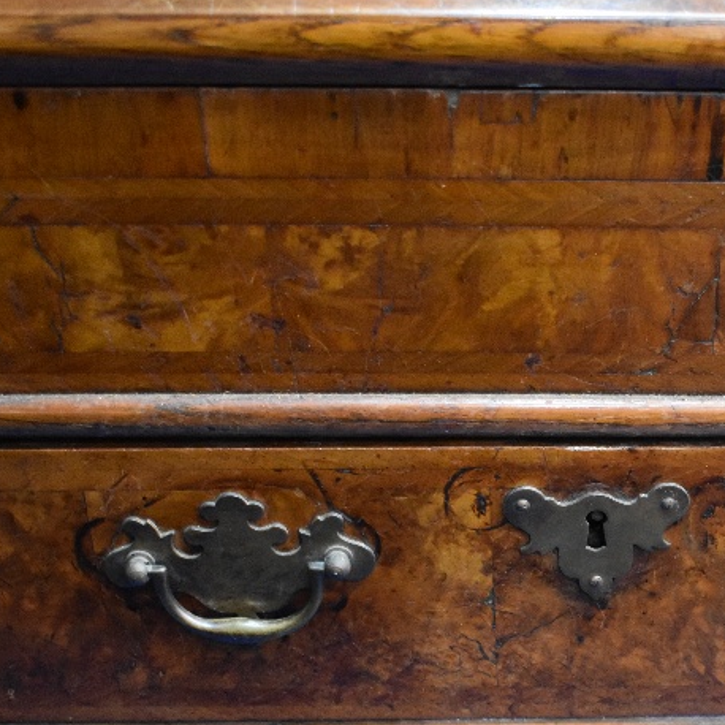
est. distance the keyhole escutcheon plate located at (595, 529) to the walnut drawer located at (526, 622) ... 1.6 in.
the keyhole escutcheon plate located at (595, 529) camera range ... 18.1 in.
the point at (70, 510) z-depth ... 17.8 in.
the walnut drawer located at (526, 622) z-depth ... 18.6 in.
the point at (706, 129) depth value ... 16.1 in.
